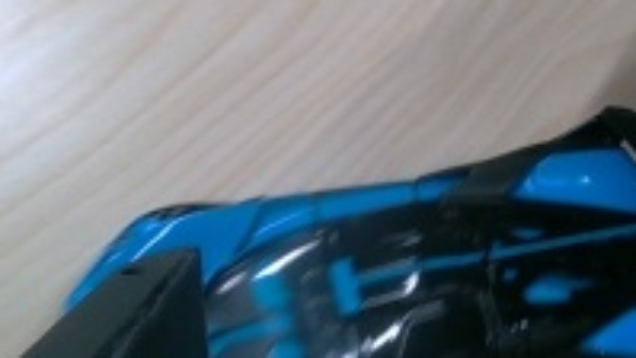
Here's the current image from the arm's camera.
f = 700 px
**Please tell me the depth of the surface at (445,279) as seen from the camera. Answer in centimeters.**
13.4 centimeters.

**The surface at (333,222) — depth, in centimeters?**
15.0 centimeters.

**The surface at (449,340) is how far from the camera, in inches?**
5.1 inches.

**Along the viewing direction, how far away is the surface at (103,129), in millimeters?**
202 millimeters.

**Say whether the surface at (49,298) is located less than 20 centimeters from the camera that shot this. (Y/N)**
Y.

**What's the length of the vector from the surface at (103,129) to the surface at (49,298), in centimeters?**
5.3 centimeters.

